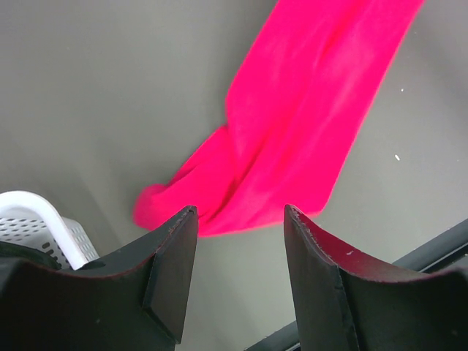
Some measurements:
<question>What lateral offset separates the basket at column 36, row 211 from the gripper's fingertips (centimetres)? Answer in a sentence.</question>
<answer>The TCP must translate sideways to align with the basket at column 36, row 211, by 17.1 cm left.</answer>
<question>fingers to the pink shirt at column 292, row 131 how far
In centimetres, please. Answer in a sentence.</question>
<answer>Distance from the claw tips to the pink shirt at column 292, row 131 is estimated at 21.1 cm.</answer>
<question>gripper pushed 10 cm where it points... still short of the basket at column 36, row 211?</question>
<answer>No.</answer>
